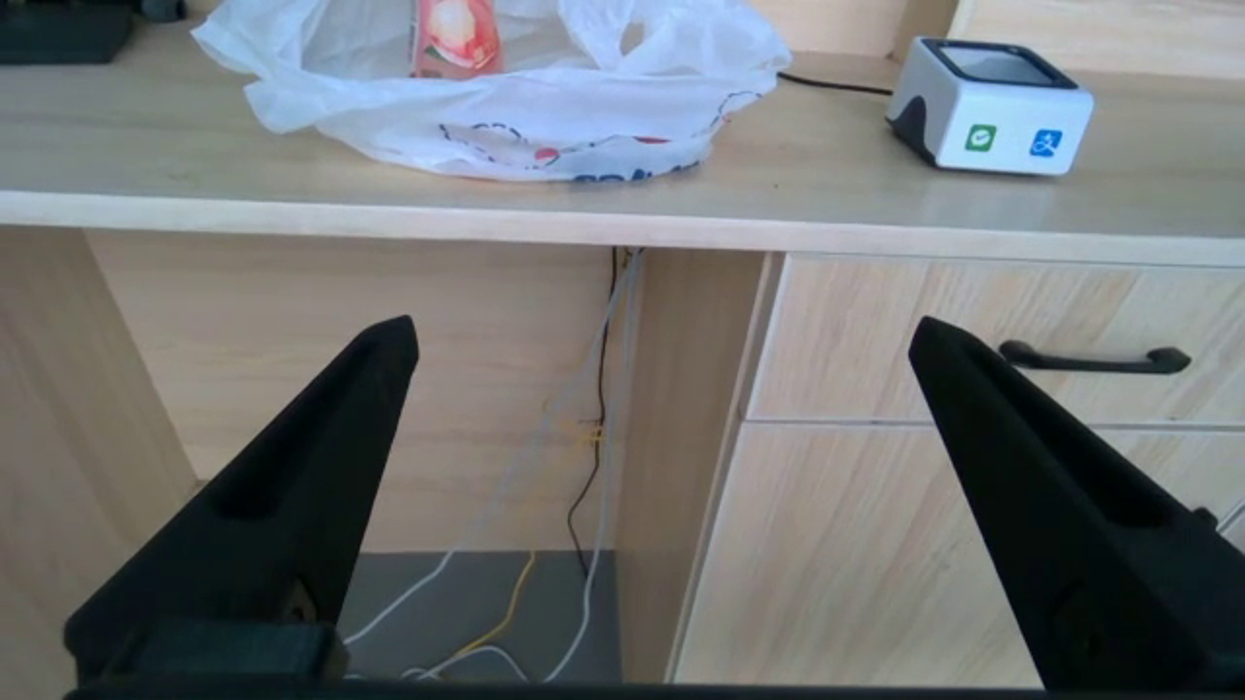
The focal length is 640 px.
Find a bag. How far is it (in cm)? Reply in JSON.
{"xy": [625, 84], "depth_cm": 38.1}
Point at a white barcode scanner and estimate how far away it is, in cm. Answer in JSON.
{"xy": [993, 113], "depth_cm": 42.6}
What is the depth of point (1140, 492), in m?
0.085
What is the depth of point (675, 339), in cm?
64.9
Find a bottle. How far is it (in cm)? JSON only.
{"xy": [456, 41], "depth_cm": 42.7}
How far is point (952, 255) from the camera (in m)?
0.387
